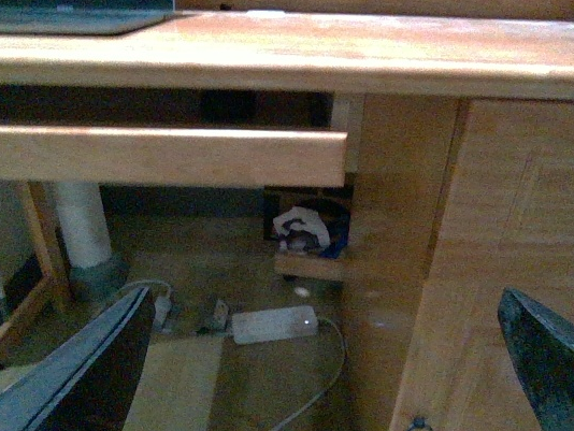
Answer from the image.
Looking at pixel 537,229 and pixel 252,74, the camera sits closer to pixel 252,74.
With pixel 465,92 set to zero depth, pixel 501,274 sits at 4.6 inches.
The distance between the camera and pixel 559,390 comes out to 3.2 inches.
The vector from pixel 501,274 to pixel 420,80 has a length of 9.4 inches.
